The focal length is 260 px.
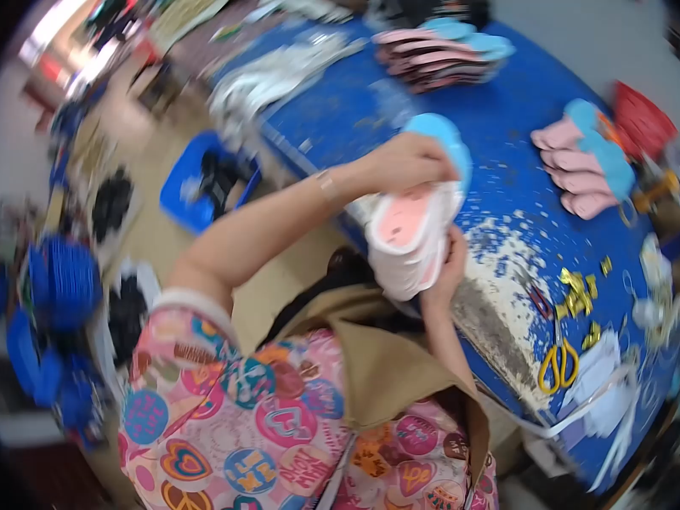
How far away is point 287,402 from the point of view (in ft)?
0.56

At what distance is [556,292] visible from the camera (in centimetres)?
36.9

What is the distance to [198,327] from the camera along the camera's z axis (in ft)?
0.62

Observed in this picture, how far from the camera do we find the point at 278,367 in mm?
189

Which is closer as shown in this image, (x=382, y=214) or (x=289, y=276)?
(x=382, y=214)

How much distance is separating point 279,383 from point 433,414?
16.5cm

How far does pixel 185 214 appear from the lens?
1.22m

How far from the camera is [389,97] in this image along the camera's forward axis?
49.5 centimetres

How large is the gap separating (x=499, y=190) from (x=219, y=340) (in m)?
0.51

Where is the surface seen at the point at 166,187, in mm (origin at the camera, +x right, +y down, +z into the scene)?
(-971, -370, 1183)

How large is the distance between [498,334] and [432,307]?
153 mm

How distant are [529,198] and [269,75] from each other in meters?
0.66

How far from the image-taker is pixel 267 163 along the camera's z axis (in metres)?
0.78

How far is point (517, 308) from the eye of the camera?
37.9 centimetres

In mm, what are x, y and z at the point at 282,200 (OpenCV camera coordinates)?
(-58, -56, 257)

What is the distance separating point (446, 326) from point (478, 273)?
0.12 meters

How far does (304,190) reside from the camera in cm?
25.8

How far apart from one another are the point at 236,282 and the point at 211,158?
4.240 ft

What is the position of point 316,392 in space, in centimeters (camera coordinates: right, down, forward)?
(-2.0, 11.2, 19.1)
